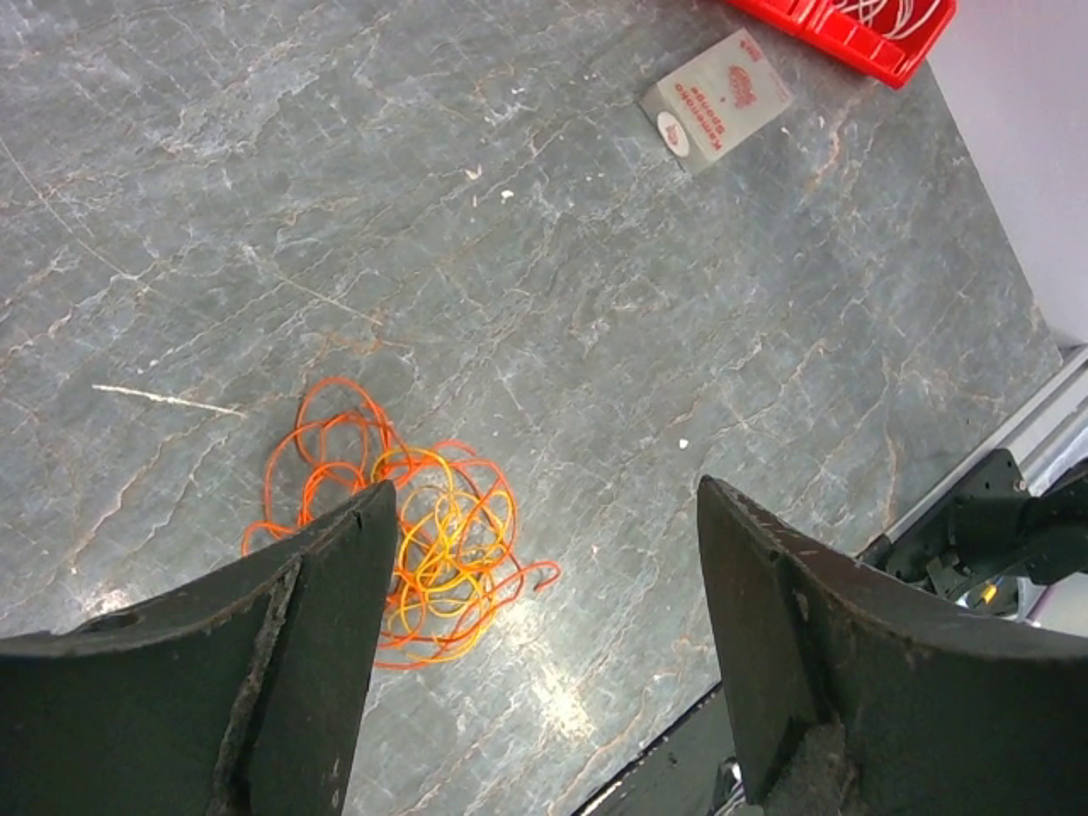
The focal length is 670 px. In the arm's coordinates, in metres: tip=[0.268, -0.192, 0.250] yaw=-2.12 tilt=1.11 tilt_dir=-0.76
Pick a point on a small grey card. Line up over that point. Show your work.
Small grey card: at (716, 97)
Spot straight below the gripper: (375, 526)
Gap right in the picture: about 0.222 m
Gap up in the picture: about 0.307 m
Picture right, in the arm's axes = (cos(yaw), sin(yaw)) = (cos(-2.12), sin(-2.12)) = (-0.522, -0.853)
Picture up, in the arm's axes = (-sin(yaw), cos(yaw)) = (0.853, -0.522)
Move = gap right * picture right + gap up * picture up = 0.222 * (-0.522, -0.853) + 0.307 * (0.853, -0.522) = (0.146, -0.350) m
Target = tip + move = (0.268, -0.192) + (0.146, -0.350) = (0.414, -0.542) m
Length of the move = sqrt(0.146^2 + (-0.350)^2) = 0.379 m
Lined up before moving (within 0.02 m)? 0.379 >= 0.02, so no
